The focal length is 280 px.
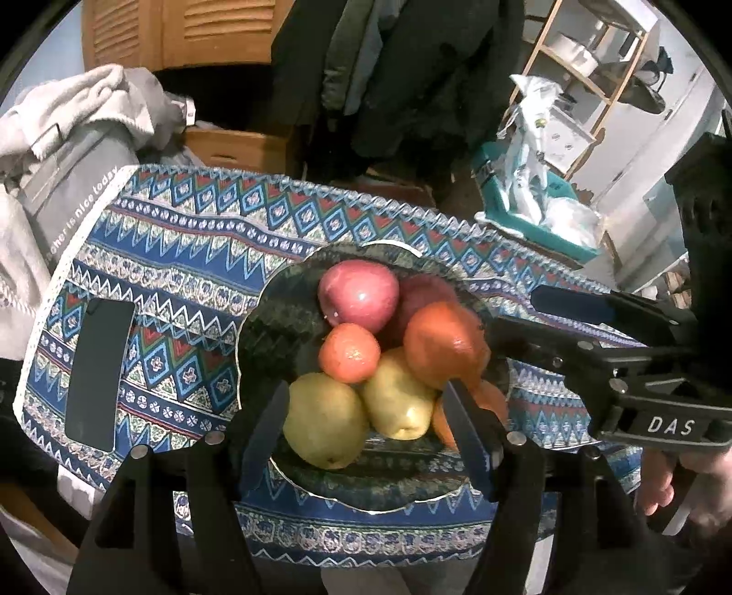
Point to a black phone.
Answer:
(99,370)

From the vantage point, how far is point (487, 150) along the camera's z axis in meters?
0.53

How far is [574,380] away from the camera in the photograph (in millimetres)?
76

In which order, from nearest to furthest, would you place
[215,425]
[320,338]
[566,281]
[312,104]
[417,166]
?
[215,425] → [320,338] → [566,281] → [312,104] → [417,166]

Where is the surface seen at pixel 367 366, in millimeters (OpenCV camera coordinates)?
(2, 44, 210)

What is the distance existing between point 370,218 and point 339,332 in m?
0.18

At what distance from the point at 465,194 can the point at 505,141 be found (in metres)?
0.19

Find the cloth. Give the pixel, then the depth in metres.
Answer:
[192,238], 0.270 metres

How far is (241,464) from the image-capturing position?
0.07 meters

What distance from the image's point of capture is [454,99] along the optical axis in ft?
1.46

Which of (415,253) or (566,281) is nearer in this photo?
(415,253)

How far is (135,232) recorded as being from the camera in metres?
0.25

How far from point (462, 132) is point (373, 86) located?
0.23 metres

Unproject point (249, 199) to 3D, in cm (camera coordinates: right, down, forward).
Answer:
(-13.6, -13.0, 29.5)

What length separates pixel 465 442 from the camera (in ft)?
0.28

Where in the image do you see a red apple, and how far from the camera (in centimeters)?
(357, 295), 22.7 centimeters

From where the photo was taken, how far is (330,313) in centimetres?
24.7

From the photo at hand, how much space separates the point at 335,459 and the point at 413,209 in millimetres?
309

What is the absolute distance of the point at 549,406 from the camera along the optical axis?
11.30 inches

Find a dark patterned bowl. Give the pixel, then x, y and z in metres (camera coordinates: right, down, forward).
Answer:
(275, 339), at (-0.087, 0.030, 0.263)

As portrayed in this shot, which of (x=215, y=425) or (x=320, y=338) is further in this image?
(x=320, y=338)
